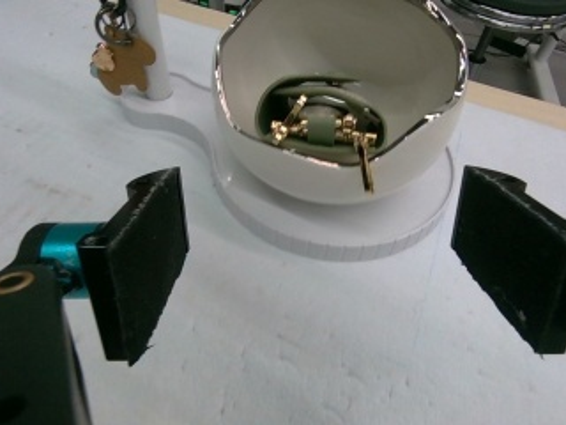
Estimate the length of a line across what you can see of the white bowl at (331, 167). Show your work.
Actual size ~ 11.7 cm
Edges: (216, 102), (462, 102)
Size in the image = 462 - 216 = 246 px
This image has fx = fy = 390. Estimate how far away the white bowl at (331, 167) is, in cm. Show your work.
Distance = focal length * actual size / size in the image = 390 * 11.7 / 246 = 18.5 cm
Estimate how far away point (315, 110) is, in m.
0.18
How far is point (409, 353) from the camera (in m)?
0.19
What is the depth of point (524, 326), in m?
0.08
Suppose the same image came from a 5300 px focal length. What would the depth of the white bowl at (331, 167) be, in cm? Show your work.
Distance = focal length * actual size / size in the image = 5300 * 11.7 / 246 = 252.1 cm
